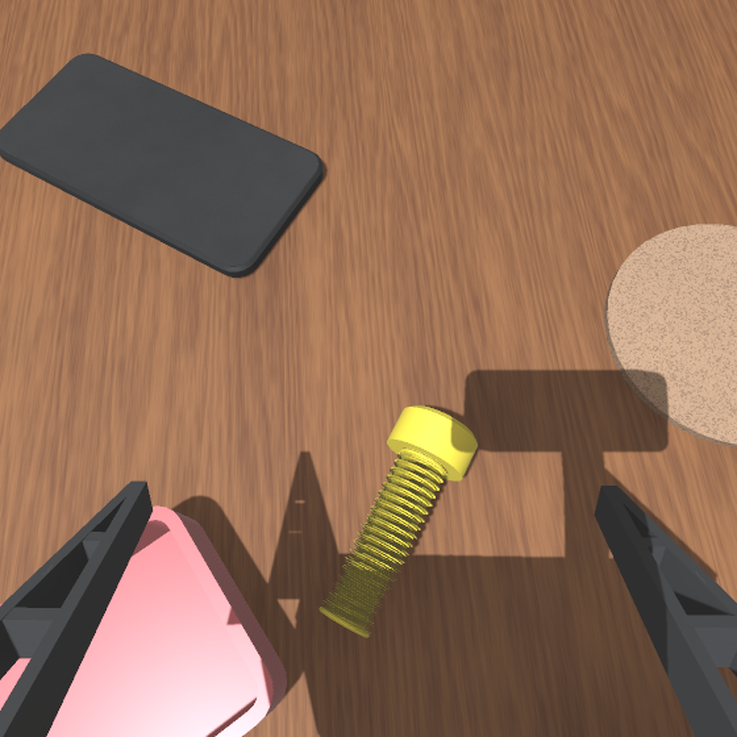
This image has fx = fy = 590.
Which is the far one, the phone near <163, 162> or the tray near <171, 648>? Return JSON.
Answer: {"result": "phone"}
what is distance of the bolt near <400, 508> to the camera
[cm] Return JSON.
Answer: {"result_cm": 20.6}
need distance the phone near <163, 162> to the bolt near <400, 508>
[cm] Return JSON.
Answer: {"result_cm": 20.1}
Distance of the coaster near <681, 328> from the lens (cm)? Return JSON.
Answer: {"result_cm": 25.0}
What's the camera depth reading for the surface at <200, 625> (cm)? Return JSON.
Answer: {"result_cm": 21.3}
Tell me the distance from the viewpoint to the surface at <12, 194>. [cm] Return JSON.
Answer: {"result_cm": 29.2}
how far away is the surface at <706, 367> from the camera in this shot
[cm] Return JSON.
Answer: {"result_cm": 24.3}
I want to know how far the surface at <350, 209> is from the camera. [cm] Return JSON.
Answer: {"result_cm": 28.3}
